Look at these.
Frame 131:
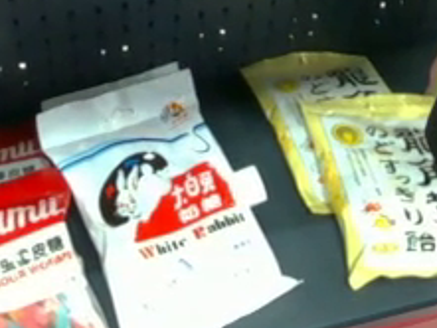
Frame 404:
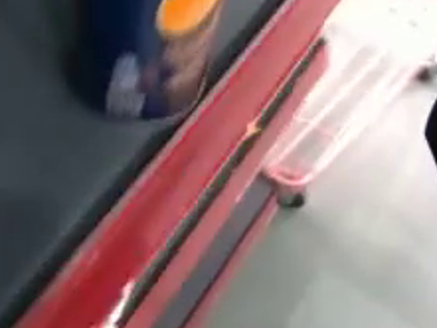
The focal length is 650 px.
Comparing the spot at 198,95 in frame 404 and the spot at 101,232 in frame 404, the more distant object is the spot at 198,95 in frame 404.
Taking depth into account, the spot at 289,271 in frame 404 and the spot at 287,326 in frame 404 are 11.0 centimeters apart.
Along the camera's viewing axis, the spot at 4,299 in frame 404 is 24.9 centimeters out.
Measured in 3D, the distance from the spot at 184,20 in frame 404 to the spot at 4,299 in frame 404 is 13.0 centimeters.
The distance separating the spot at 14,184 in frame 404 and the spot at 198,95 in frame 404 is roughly 9.8 centimeters.
